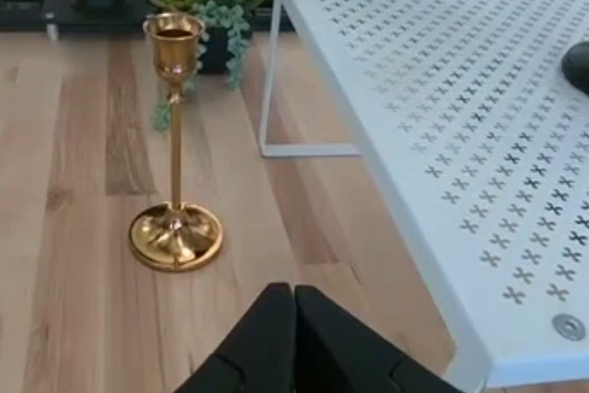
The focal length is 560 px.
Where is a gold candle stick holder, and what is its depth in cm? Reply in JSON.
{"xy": [176, 233], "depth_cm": 38.4}
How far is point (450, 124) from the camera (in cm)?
24.9
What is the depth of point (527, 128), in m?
0.251
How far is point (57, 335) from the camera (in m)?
0.332
